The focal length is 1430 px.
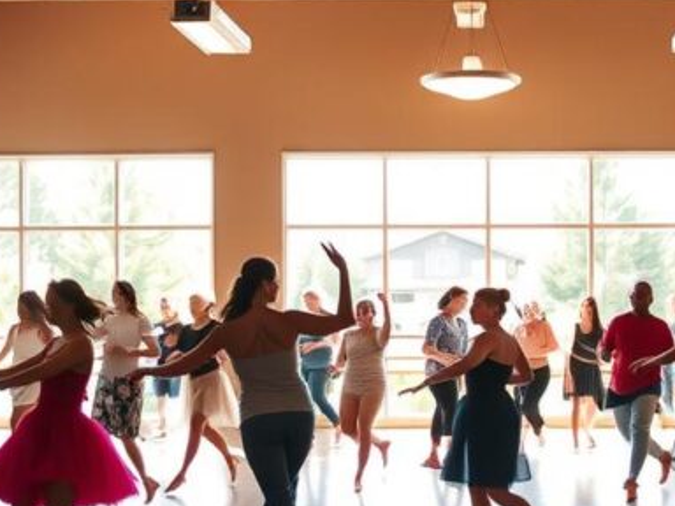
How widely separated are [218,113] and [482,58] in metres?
2.96

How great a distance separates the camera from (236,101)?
16.0 meters

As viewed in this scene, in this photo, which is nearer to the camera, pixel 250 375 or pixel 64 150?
pixel 250 375

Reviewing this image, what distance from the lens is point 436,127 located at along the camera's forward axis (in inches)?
624

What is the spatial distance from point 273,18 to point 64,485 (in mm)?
10703

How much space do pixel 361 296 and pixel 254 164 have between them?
186 cm

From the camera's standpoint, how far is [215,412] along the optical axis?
10.0m

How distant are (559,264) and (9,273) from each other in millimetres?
6114

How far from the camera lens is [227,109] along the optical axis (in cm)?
1601

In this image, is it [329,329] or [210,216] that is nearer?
[329,329]

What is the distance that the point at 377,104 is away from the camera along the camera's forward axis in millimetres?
15913

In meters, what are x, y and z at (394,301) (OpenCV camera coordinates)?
(0.63, 0.53, 15.81)

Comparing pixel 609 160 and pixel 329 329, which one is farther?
pixel 609 160

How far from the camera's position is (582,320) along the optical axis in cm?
1247

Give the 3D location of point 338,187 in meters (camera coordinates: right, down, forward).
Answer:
(0.02, -0.73, 16.04)

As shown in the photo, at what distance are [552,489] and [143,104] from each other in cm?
762

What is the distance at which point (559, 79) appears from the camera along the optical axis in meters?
15.8

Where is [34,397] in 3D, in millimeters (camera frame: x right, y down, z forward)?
(-2139, 1032, 10316)

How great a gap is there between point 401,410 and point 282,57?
4.10 metres

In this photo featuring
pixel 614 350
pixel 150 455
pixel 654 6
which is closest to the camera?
pixel 614 350

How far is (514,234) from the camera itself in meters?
15.8

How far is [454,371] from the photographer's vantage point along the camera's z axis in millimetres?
6613

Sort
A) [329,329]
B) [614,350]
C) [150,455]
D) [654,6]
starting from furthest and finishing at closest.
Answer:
[654,6] > [150,455] > [614,350] > [329,329]
